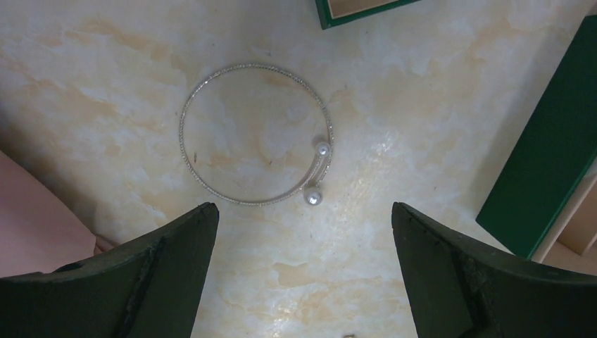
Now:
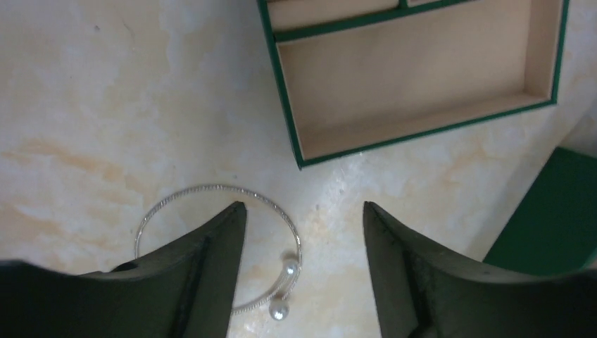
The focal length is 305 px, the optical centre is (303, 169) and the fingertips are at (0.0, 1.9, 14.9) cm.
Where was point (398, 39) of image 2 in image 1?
out of view
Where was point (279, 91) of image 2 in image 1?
out of view
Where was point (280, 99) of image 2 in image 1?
out of view
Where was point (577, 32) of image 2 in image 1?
out of view
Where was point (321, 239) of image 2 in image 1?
[351, 121]
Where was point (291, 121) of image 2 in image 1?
out of view
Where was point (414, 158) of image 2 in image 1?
[437, 32]
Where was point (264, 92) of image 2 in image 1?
out of view
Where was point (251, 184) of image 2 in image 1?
[284, 61]
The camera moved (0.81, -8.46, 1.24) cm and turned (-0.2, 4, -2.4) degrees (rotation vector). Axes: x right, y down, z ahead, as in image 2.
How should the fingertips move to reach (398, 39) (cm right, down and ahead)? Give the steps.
Same point in image 1: out of view, so can't triangulate
Depth ≈ 17.3 cm
Right of the camera = (x - centre x) · depth / focal length = (398 - 303) · 17.3 / 305 = 5.4 cm
Down from the camera = (y - centre y) · depth / focal length = (39 - 169) · 17.3 / 305 = -7.4 cm
From the fingertips = (right, down, depth) - fingertips = (5.4, -7.4, 17.3) - (0.0, 1.9, 14.9) = (5.4, -9.3, 2.4) cm
If I closed now, would that point be between the fingertips? no
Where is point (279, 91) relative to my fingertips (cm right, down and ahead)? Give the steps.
Same point in image 1: out of view, so can't triangulate
Depth ≈ 16.5 cm
Right of the camera = (x - centre x) · depth / focal length = (279 - 303) · 16.5 / 305 = -1.3 cm
Down from the camera = (y - centre y) · depth / focal length = (91 - 169) · 16.5 / 305 = -4.2 cm
From the fingertips = (right, down, depth) - fingertips = (-1.3, -4.2, 16.5) - (0.0, 1.9, 14.9) = (-1.3, -6.1, 1.6) cm
If I closed now, would that point be between the fingertips? no
